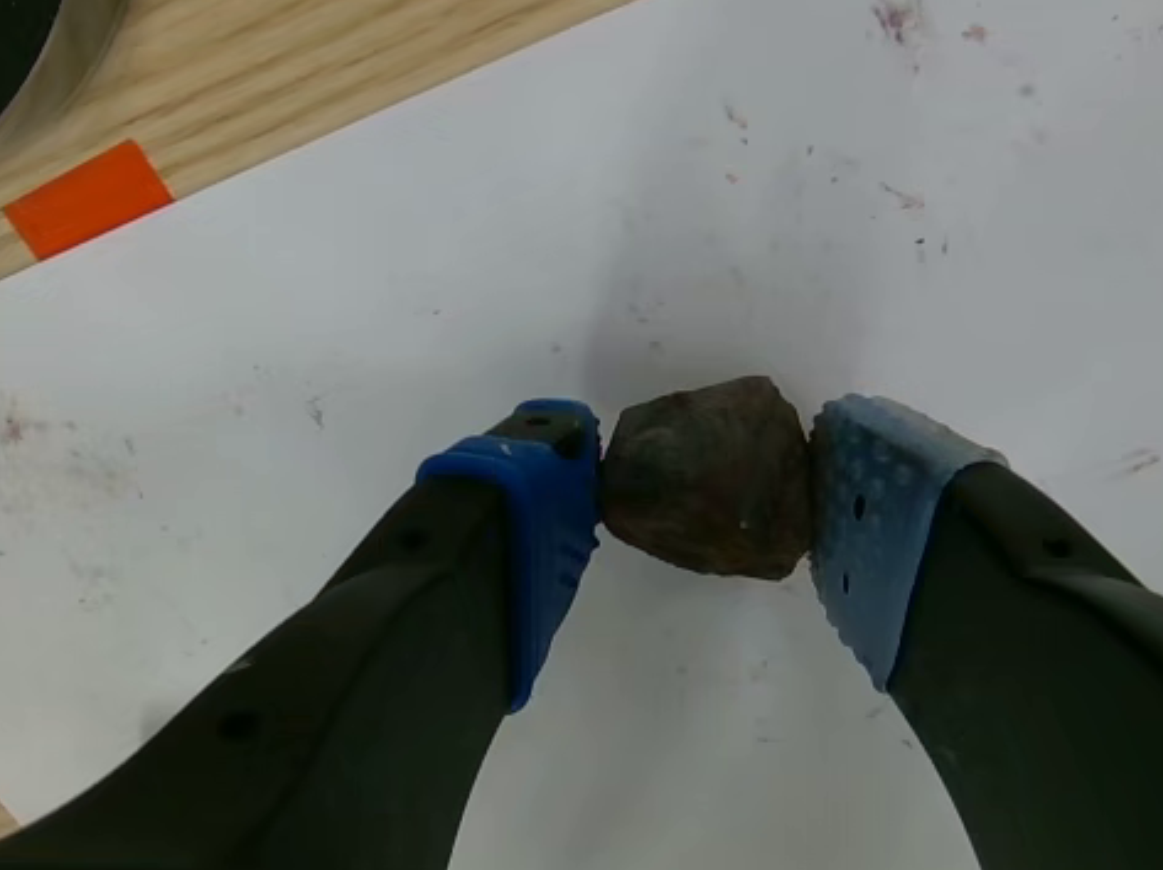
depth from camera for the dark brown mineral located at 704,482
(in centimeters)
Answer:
The dark brown mineral located at 704,482 sits about 12.2cm away.
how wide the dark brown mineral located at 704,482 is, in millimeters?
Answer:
That'd be about 27mm.
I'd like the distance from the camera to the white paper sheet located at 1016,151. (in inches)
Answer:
Approximately 4.3in.
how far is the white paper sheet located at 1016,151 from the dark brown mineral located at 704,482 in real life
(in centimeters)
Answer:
Straight line: 5.3cm.
